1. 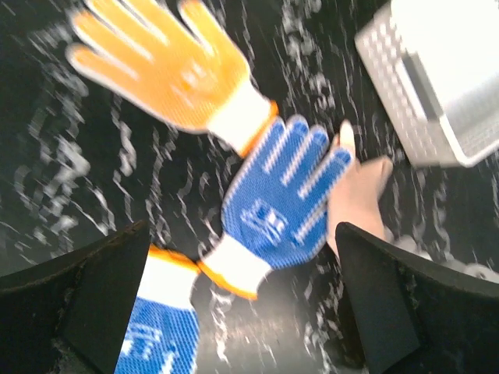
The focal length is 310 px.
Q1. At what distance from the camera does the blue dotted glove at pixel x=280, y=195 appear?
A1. 36.1 centimeters

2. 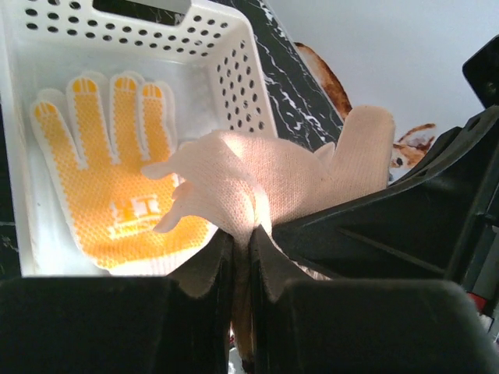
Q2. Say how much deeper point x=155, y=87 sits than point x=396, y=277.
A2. 16.4 centimeters

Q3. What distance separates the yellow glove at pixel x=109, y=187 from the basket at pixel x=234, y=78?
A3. 17.3 centimeters

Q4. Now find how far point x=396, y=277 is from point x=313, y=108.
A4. 36.6 centimeters

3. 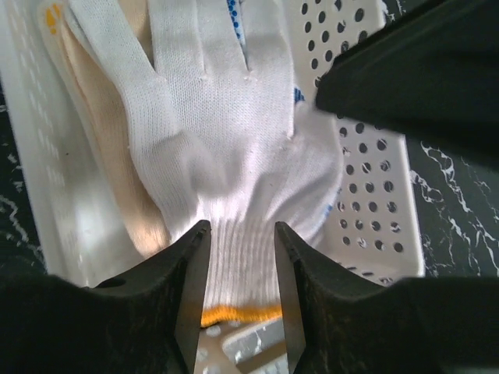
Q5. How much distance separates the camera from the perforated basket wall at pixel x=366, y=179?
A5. 22.8 centimeters

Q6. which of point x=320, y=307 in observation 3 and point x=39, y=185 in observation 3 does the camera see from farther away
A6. point x=39, y=185 in observation 3

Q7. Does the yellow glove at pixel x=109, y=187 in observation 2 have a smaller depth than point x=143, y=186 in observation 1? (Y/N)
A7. Y

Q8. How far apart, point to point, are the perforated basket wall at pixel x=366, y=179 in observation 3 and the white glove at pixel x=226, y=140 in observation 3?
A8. 11.4 centimeters

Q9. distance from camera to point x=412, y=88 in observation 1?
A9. 35.4 centimeters

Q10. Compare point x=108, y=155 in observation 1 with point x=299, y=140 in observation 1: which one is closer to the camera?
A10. point x=108, y=155 in observation 1

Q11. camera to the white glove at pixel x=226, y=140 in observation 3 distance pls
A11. 18.1 centimeters

